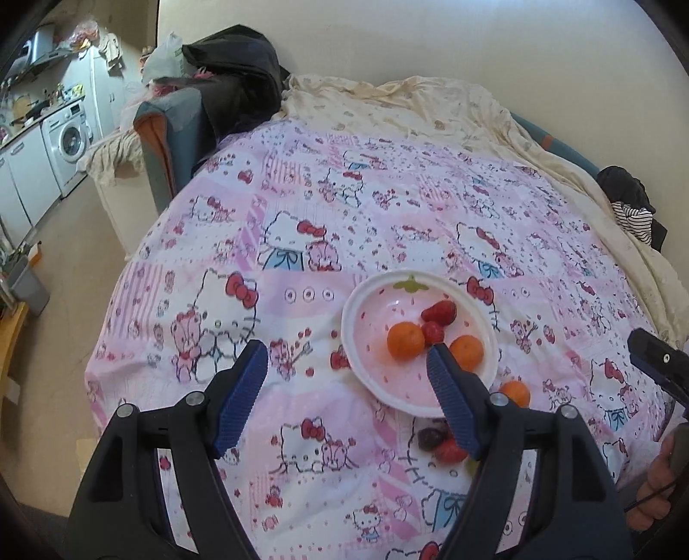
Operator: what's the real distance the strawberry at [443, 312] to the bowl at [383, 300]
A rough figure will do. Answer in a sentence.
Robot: I get 8 centimetres.
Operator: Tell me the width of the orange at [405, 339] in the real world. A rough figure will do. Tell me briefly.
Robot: roughly 4 centimetres
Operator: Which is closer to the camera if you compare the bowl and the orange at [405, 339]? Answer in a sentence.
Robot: That's the orange.
